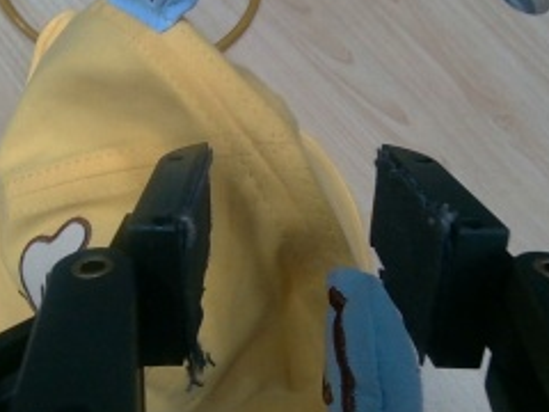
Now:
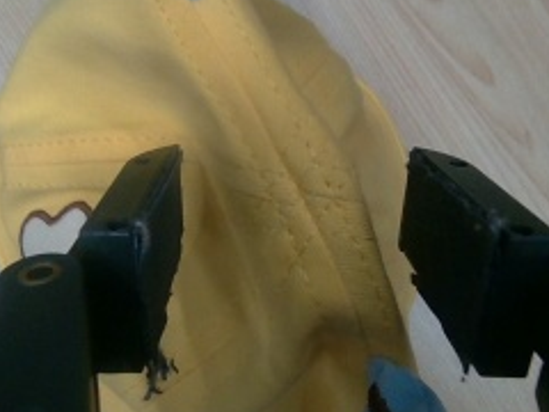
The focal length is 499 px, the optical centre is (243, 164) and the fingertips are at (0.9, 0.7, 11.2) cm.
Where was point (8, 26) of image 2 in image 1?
out of view
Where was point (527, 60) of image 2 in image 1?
[431, 102]
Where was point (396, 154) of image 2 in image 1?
[339, 186]
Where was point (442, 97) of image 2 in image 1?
[368, 137]
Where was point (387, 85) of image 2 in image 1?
[321, 132]
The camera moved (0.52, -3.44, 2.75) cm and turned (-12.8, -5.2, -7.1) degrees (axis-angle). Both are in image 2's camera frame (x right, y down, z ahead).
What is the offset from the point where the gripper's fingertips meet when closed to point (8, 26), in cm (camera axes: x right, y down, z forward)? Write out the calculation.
In image 1: out of view, so can't triangulate
Depth by eye ≈ 21.6 cm
Right of the camera = (x - centre x) * depth / focal length = (8 - 243) * 21.6 / 499 = -10.2 cm
Down from the camera = (y - centre y) * depth / focal length = (26 - 164) * 21.6 / 499 = -6.0 cm
From the fingertips = (right, down, depth) - fingertips = (-10.2, -6.0, 21.6) - (0.9, 0.7, 11.2) = (-11.1, -6.7, 10.4) cm
Between the fingers? no
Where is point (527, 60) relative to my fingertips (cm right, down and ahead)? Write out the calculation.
In image 1: (431, 102)
Lens distortion: small
Corrected for the turn = (431, 102) rotated by (12.8, 5.2, 7.1) degrees = (510, 8)
Parallax in y = 8 - 60 = -52 px
Pixels from centre = 8 - 164 = -156 px
Depth = (focal length * move down - pixels from centre * move ahead) / parallax = (499 * (-3.44) - (-156) * 2.75) / (-52) = (-1716.56 - (-429)) / (-52) = -1287.56 / (-52) = 24.8 cm
Right of the camera = (x - centre x) * depth / focal length = (527 - 243) * 24.8 / 499 = 14.1 cm
Down from the camera = (y - centre y) * depth / focal length = (60 - 164) * 24.8 / 499 = -5.2 cm
From the fingertips = (right, down, depth) - fingertips = (14.1, -5.2, 24.8) - (0.9, 0.7, 11.2) = (13.2, -5.9, 13.6) cm
Between the fingers? no
